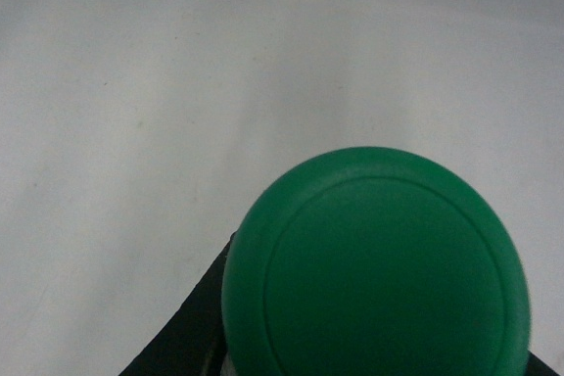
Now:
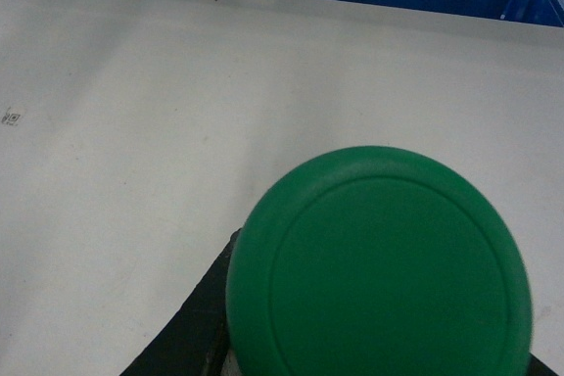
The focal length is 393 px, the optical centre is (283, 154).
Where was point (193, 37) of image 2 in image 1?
out of view
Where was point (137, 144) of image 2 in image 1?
[54, 132]
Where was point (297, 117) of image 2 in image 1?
[258, 93]
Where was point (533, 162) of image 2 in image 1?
[555, 151]
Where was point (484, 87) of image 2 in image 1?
[498, 50]
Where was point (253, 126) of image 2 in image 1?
[202, 106]
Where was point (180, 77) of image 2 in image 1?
[113, 40]
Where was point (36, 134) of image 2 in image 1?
out of view
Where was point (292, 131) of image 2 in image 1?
[251, 113]
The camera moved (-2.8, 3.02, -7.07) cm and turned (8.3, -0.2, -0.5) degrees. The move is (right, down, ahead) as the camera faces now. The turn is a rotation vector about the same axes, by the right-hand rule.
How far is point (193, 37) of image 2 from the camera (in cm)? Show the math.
Match in image 1: out of view, so can't triangulate
Depth ~ 40.9 cm
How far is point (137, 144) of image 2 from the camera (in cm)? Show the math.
Match in image 1: (54, 132)
Lens distortion: small
With the camera's turn undone = (54, 132) rotated by (-8.3, 0.2, 0.5) degrees = (55, 187)
Shift in x = 55 - 137 = -82 px
Pixels from centre = 55 - 283 = -228 px
Depth = (focal length * move right - pixels from centre * move ahead) / shift = (393 * (-2.8) - (-228) * (-7.07)) / (-82) = (-1100.4 - 1611.96) / (-82) = -2712.36 / (-82) = 33.1 cm
